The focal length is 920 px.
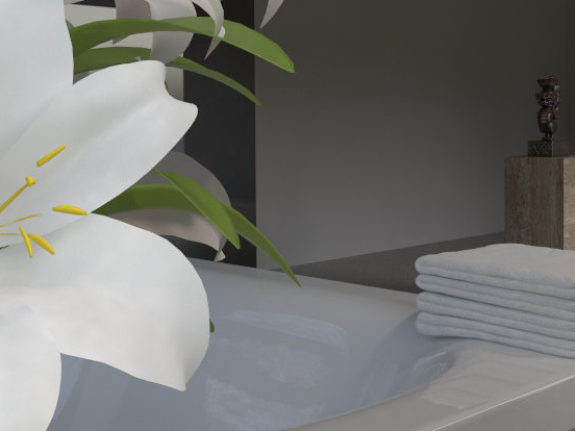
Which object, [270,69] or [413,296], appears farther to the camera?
[270,69]

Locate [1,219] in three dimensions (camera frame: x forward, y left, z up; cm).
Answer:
(39, 12, 0)

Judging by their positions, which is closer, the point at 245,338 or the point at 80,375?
the point at 245,338

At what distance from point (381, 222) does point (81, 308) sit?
5912 millimetres

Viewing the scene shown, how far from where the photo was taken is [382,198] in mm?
6217

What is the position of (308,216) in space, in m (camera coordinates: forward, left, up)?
(5.69, -0.13, 0.00)

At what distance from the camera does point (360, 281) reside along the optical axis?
16.7ft

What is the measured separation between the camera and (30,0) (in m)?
0.37

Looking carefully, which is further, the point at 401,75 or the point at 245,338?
the point at 401,75

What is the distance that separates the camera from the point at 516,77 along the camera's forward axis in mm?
7357

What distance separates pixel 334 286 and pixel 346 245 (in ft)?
12.7

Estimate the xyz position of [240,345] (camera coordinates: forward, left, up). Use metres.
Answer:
(2.13, 0.11, -0.29)

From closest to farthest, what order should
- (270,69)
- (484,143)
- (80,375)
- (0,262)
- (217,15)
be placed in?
(0,262) → (217,15) → (80,375) → (270,69) → (484,143)

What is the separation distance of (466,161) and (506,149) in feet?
1.86

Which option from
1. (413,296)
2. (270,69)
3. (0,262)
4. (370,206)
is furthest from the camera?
(370,206)

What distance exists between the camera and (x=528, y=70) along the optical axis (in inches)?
295

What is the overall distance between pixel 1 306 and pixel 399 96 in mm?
6057

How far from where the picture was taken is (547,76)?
7707 millimetres

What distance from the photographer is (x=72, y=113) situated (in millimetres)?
365

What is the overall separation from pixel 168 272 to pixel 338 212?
5.53 meters

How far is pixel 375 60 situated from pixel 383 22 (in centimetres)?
27

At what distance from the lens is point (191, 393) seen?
7.14ft

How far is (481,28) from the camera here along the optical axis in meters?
6.97
